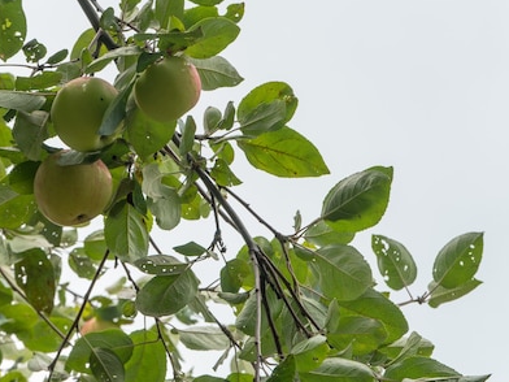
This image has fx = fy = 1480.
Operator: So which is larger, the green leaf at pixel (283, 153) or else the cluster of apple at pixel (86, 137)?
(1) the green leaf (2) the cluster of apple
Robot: 2
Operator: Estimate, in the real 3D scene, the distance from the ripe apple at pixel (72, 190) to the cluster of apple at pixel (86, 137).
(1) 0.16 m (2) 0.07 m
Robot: 2
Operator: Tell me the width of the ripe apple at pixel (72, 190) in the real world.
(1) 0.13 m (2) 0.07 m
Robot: 2
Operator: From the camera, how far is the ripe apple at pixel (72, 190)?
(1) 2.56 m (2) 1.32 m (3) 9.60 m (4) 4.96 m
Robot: 2
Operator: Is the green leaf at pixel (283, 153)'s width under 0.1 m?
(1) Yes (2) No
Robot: 1
